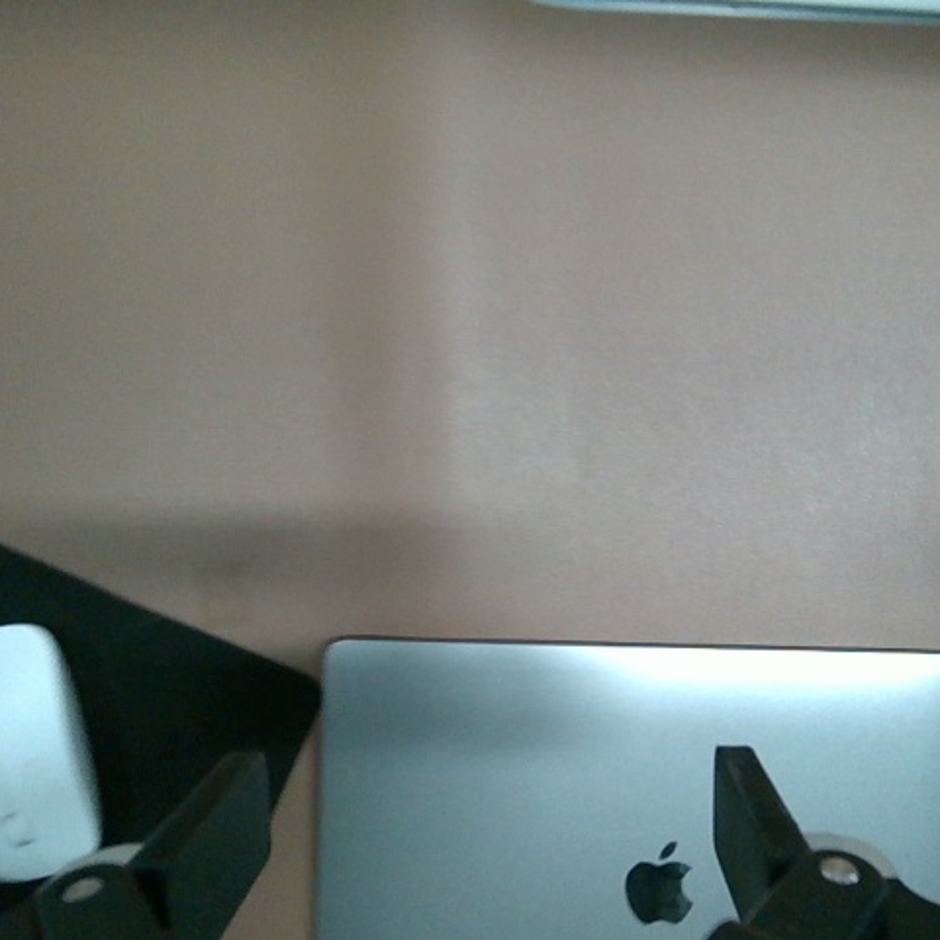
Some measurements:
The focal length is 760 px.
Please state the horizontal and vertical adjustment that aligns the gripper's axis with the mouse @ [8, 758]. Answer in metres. 0.218 metres to the left; 0.071 metres down
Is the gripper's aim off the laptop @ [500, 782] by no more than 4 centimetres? no
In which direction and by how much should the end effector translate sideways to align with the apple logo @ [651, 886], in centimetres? 5.9 centimetres to the right
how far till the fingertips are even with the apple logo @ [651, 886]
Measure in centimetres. 16.7 centimetres
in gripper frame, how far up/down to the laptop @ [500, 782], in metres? 0.090 metres down
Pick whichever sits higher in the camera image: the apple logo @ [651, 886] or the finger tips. the finger tips
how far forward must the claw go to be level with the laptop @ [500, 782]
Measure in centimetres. 17.0 centimetres
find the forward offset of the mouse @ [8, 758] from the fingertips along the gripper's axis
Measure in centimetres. 15.1 centimetres
